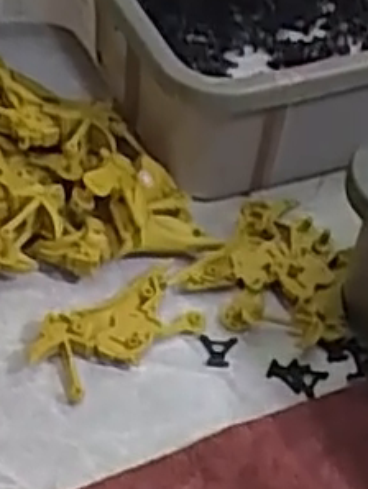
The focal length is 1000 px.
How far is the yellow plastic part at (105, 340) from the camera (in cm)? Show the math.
Edges: (27, 360), (169, 280)
Physical size ≈ 8.9 cm
Size in the image = √((169 − 27)² + (360 − 280)²) = 163 px
Depth = focal length × physical size ÷ size in the image = 1000 × 8.9 ÷ 163 = 54.6 cm
